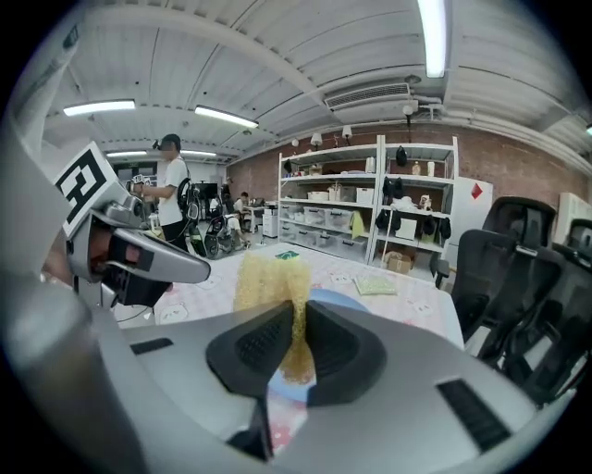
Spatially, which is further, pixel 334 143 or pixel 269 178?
pixel 269 178

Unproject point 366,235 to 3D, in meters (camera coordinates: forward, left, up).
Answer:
(1.890, -0.942, -0.049)

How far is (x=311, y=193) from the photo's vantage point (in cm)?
251.6

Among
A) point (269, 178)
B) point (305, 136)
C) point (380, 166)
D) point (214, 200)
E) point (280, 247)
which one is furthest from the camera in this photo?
point (214, 200)

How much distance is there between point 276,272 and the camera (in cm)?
11.1

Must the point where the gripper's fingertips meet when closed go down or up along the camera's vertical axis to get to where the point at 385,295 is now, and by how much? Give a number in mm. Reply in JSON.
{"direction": "down", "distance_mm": 131}

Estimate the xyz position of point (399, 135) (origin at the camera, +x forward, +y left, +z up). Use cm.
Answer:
(176.3, -164.2, 162.1)

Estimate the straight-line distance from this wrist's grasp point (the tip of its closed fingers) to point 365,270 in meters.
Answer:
0.473

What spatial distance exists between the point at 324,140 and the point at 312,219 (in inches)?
70.80

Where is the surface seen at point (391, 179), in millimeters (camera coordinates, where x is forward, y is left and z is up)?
(1544, -1166, 684)

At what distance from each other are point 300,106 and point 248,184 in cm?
314.6

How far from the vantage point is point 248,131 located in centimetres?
251.4

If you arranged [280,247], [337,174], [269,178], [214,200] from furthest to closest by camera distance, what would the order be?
[214,200], [269,178], [337,174], [280,247]

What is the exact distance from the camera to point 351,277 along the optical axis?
1.483 feet

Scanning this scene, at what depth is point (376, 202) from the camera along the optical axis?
171.9 cm

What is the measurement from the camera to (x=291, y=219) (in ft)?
8.907

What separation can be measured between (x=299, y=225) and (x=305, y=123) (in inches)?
94.34

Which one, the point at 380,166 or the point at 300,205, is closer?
the point at 380,166

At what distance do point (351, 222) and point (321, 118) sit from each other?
7.696 ft

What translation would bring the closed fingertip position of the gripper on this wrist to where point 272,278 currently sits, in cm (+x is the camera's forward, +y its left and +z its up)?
(0.4, 1.7, 1.5)

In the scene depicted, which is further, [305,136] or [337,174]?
[305,136]

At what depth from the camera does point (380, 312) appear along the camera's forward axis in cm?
28.7

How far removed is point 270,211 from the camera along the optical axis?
3.242 meters

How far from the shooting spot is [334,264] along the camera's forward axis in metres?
0.548

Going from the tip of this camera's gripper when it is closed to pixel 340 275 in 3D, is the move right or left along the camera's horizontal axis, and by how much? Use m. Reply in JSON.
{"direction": "right", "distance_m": 0.145}

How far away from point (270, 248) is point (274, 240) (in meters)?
2.688

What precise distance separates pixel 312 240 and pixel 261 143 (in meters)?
3.560
